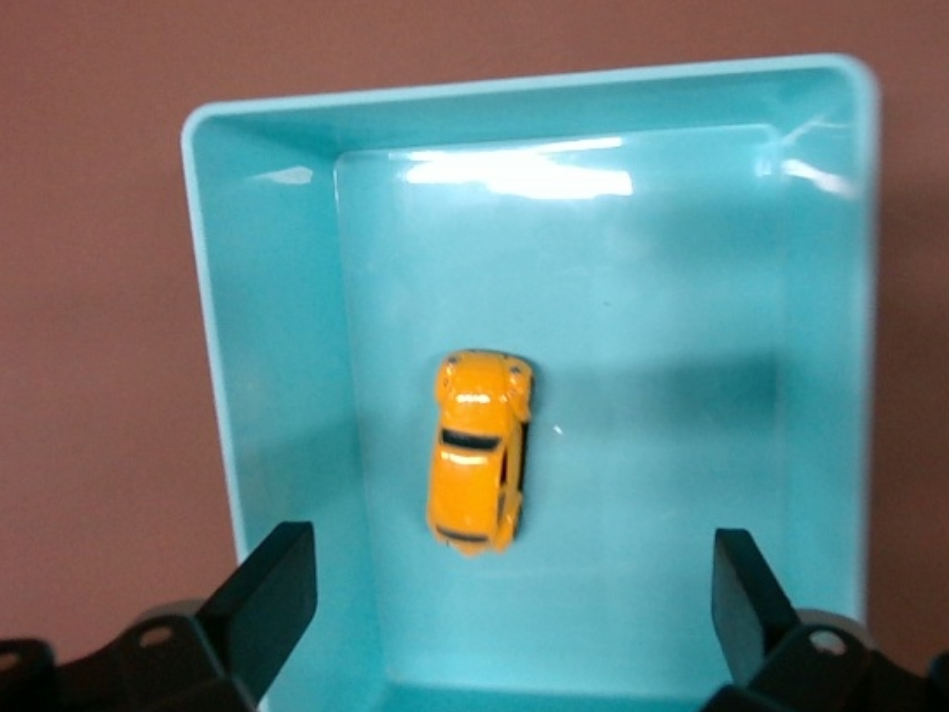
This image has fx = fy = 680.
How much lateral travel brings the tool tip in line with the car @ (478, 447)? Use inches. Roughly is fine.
left 1 in
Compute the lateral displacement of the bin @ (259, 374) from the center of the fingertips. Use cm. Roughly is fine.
left 12 cm
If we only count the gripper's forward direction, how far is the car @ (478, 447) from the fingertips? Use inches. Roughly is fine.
~6 in
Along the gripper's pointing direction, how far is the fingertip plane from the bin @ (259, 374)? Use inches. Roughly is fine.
~5 in
